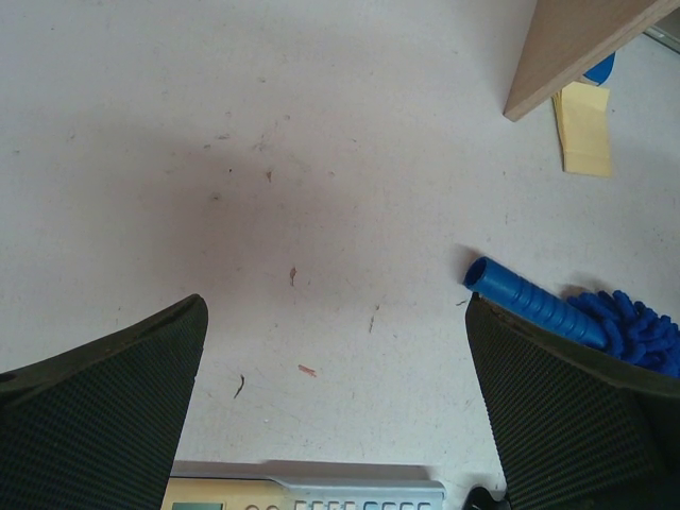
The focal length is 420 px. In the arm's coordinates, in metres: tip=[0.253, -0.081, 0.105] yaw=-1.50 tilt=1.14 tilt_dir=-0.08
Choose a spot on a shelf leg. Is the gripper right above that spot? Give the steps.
Shelf leg: at (580, 48)
Where the gripper would land: (283, 323)
Offset right in the image ≈ 0.173 m
Offset up in the image ≈ 0.172 m
Image right, in the arm's axes = (cos(yaw), sin(yaw)) = (cos(-1.50), sin(-1.50)) = (0.071, -0.997)
Image up, in the arm's axes = (-sin(yaw), cos(yaw)) = (0.997, 0.071)
Move = offset right * image right + offset up * image up = 0.173 * (0.071, -0.997) + 0.172 * (0.997, 0.071) = (0.184, -0.160) m
Target = tip + move = (0.253, -0.081) + (0.184, -0.160) = (0.437, -0.241) m
Length of the move = sqrt(0.184^2 + (-0.160)^2) = 0.244 m
Lined up (within 0.02 m)? 0.244 >= 0.02, so no
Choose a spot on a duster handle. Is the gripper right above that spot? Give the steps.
Duster handle: at (526, 302)
Where the gripper would land: (283, 323)
Offset right in the image ≈ 0.150 m
Offset up in the image ≈ 0.014 m
Image right, in the arm's axes = (cos(yaw), sin(yaw)) = (cos(-1.50), sin(-1.50)) = (0.071, -0.997)
Image up, in the arm's axes = (-sin(yaw), cos(yaw)) = (0.997, 0.071)
Move = offset right * image right + offset up * image up = 0.150 * (0.071, -0.997) + 0.014 * (0.997, 0.071) = (0.025, -0.149) m
Target = tip + move = (0.253, -0.081) + (0.025, -0.149) = (0.278, -0.230) m
Length of the move = sqrt(0.025^2 + (-0.149)^2) = 0.151 m
Lined up (within 0.02 m)? 0.151 >= 0.02, so no
